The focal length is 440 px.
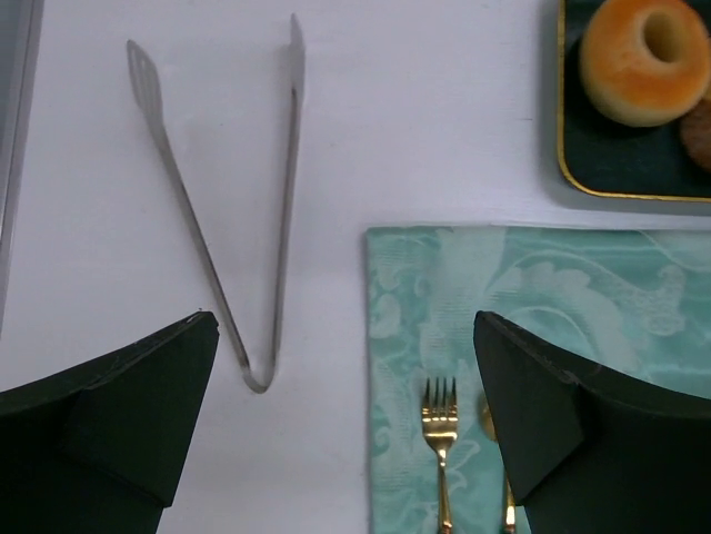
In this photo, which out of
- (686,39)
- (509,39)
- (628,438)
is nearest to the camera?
(628,438)

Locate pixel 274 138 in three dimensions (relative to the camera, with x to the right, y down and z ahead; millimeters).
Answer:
(-65, -104, 337)

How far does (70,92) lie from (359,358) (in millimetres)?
316

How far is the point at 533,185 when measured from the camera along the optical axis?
1.059 ft

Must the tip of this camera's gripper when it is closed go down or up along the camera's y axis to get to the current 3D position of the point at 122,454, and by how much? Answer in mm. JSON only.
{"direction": "down", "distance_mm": 23}

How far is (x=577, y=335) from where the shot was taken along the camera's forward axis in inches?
12.03

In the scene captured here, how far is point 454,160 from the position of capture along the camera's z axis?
0.328m

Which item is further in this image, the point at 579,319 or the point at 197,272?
the point at 197,272

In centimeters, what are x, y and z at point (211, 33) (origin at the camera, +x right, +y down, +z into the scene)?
(-12.0, -19.4, 35.0)

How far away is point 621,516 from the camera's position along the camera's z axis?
70 mm

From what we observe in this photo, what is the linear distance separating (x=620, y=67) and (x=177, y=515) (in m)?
0.439

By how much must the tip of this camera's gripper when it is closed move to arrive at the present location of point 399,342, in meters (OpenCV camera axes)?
(0.035, 0.033, 0.160)

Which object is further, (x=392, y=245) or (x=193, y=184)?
(x=193, y=184)

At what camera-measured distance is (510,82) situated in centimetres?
33.3

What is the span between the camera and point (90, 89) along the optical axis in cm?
35.0

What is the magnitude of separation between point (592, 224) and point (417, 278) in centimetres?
13.6

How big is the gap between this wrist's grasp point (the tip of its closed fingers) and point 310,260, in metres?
0.179

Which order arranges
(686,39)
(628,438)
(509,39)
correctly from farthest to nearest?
(509,39)
(686,39)
(628,438)

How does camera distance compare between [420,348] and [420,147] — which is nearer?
[420,348]

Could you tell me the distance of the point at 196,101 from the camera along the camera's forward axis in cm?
34.4

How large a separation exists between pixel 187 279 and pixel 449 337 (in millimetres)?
199

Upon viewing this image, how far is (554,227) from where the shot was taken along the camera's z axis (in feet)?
1.050

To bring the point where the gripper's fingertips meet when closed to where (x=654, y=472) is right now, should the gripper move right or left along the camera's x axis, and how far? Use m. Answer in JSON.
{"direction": "right", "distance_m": 0.047}

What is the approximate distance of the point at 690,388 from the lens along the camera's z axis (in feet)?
0.978

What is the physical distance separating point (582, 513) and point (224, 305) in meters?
0.282

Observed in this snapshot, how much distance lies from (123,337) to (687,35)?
1.484 feet

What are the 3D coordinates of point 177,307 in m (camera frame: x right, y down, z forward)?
(-0.136, 0.026, 0.325)
